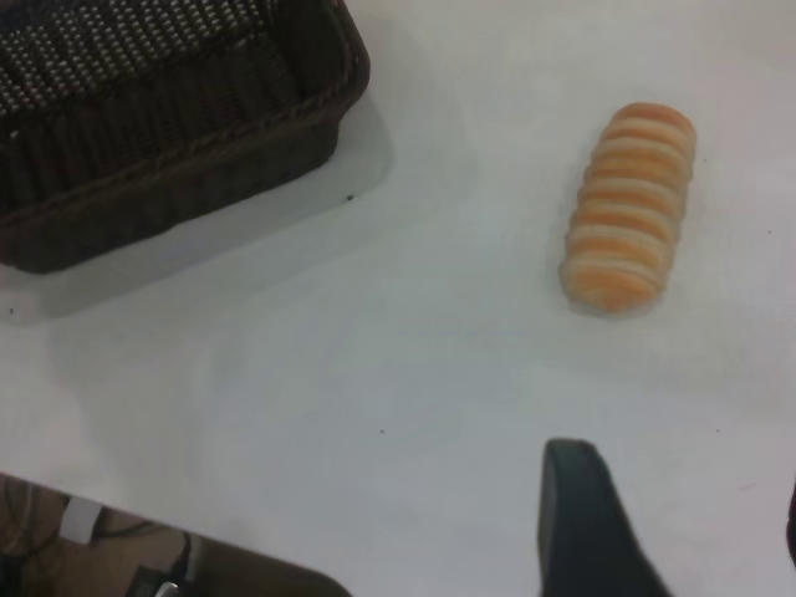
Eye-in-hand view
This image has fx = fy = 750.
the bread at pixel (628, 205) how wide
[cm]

6.5

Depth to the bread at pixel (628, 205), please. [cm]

45.7

